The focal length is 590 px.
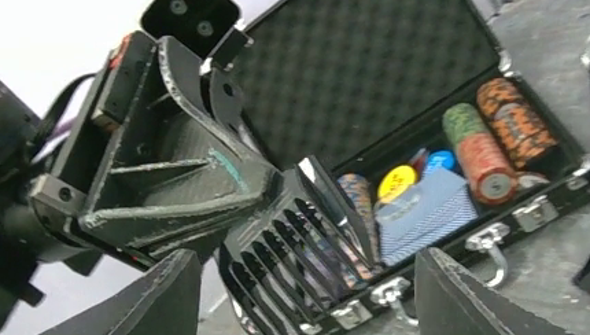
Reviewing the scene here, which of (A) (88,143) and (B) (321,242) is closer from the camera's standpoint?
(B) (321,242)

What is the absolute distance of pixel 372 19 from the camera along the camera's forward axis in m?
0.674

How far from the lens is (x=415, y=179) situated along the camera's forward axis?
624 mm

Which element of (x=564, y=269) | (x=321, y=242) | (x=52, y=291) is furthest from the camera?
(x=52, y=291)

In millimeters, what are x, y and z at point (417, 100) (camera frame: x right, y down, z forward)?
(141, -76, 678)

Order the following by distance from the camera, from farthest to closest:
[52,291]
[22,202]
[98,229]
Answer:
[52,291]
[22,202]
[98,229]

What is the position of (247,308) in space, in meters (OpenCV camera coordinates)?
(-0.014, 0.043, 0.179)

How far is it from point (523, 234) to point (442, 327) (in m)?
0.405

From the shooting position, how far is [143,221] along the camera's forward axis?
22.1 centimetres

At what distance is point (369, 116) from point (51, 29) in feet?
1.232

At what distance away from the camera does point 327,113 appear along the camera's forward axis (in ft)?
2.317

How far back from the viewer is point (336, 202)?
17.9 cm

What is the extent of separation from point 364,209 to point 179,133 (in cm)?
38.8

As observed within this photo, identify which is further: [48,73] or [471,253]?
[48,73]

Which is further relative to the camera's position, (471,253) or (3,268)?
(471,253)

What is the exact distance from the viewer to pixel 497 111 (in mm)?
582

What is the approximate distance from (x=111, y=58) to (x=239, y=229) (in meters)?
0.125

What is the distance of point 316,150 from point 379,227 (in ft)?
0.521

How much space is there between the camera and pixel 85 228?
232 mm

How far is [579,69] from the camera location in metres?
0.614

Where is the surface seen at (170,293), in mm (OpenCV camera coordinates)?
(-24, 24, 115)

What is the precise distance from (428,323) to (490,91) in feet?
1.709

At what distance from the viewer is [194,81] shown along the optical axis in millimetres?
270
